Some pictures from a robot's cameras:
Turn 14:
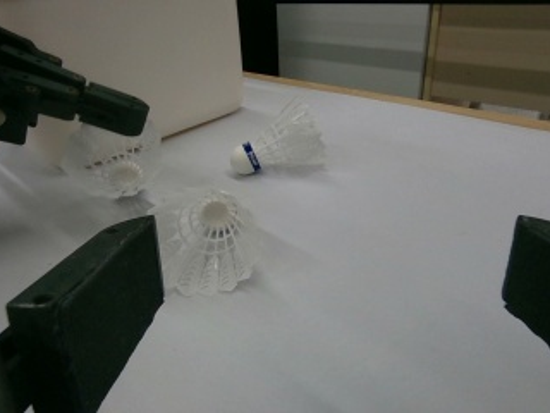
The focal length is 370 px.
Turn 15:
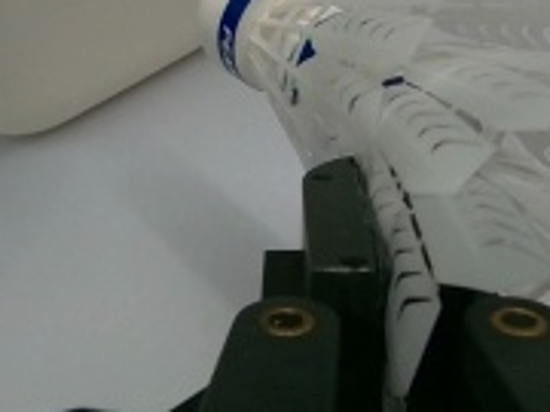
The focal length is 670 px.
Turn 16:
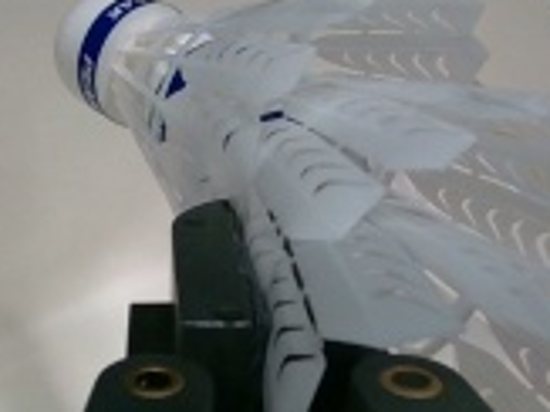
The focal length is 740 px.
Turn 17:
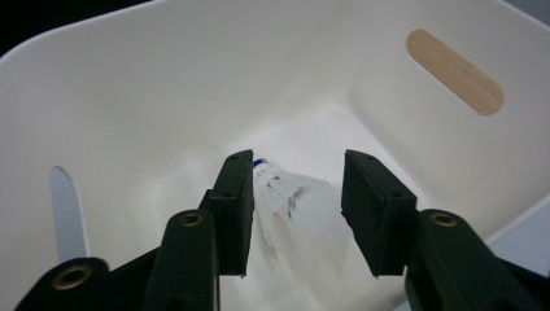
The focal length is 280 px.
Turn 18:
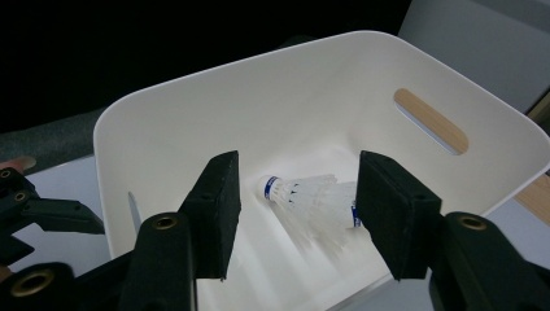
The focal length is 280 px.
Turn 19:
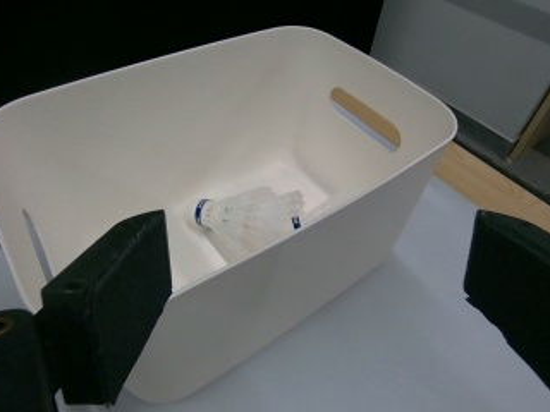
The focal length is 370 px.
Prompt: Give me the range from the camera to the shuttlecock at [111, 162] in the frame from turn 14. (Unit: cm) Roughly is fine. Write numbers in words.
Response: Twenty-eight centimetres.

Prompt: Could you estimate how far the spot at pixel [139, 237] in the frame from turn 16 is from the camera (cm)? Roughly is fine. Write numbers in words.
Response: Thirty centimetres.

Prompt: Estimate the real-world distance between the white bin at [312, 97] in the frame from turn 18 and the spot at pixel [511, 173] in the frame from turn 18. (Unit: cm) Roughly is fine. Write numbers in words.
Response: Seventeen centimetres.

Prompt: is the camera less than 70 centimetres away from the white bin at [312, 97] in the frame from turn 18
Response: Yep.

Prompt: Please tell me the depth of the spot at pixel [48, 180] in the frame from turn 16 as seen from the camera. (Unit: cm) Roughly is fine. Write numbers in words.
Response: Twenty-six centimetres.

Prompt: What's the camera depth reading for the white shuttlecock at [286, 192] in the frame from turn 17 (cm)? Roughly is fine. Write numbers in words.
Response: Twenty-two centimetres.

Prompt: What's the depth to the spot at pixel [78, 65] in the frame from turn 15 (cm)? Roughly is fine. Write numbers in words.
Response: Twenty-three centimetres.

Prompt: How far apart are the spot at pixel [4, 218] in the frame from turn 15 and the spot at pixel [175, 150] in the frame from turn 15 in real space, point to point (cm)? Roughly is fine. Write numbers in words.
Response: Six centimetres.

